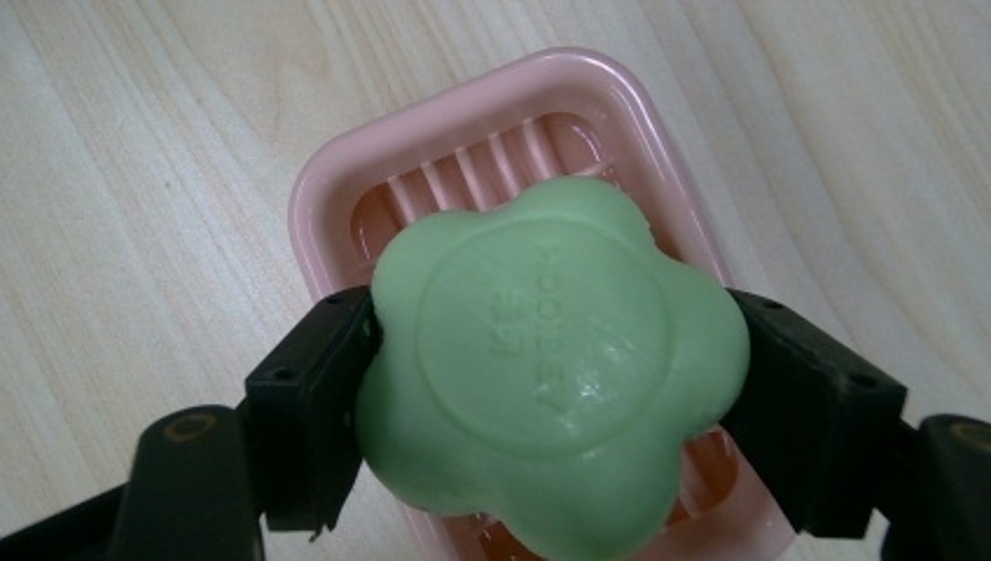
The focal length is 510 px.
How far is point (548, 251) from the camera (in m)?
0.076
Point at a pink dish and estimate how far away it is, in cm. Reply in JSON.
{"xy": [555, 118], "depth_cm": 12.3}
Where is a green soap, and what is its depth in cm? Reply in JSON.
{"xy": [562, 356], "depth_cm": 7.1}
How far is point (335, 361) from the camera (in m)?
0.073
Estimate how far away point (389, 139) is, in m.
0.111
